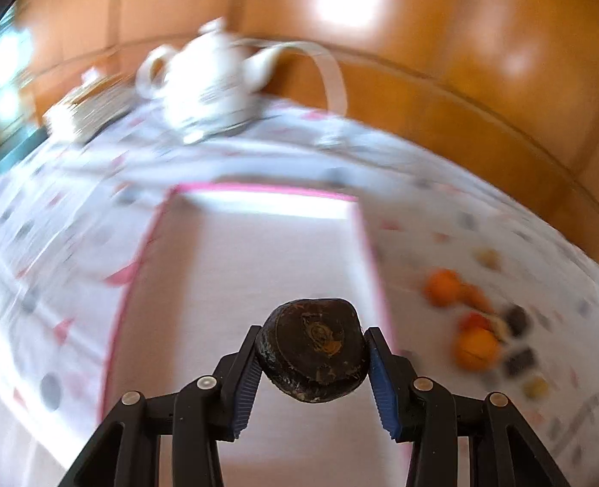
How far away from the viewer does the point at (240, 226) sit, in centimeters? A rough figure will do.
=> 26 cm.
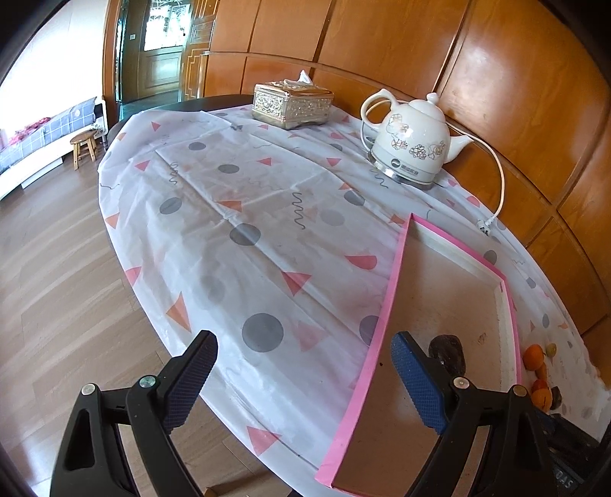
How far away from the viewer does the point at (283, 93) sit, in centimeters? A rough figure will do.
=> 40 cm.
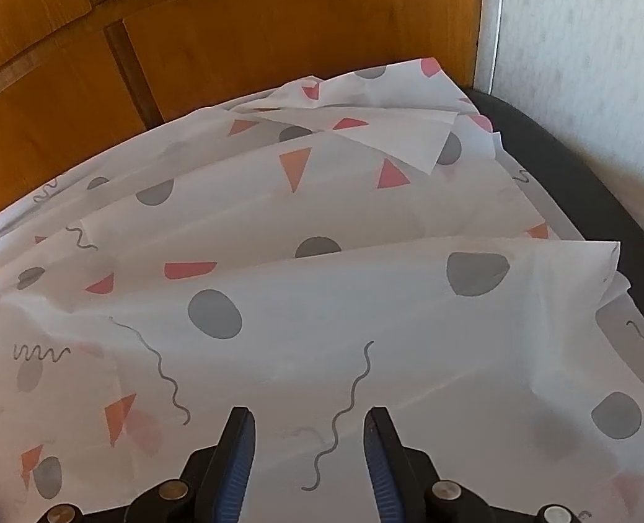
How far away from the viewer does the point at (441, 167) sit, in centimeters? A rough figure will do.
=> 29 cm.
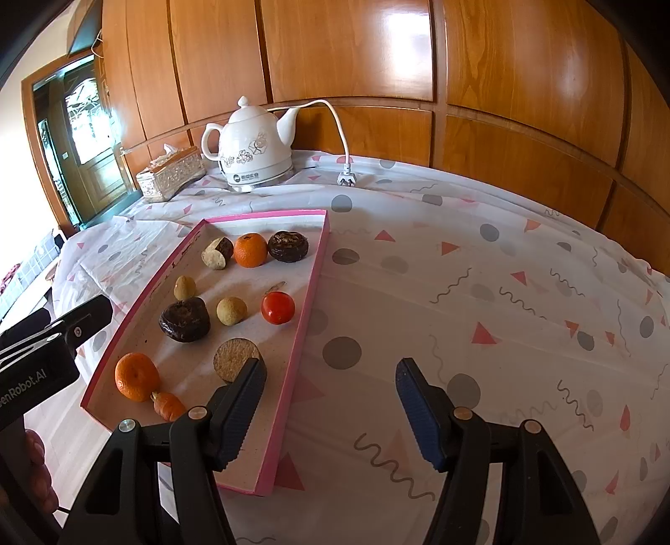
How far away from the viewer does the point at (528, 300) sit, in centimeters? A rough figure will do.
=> 23 cm.
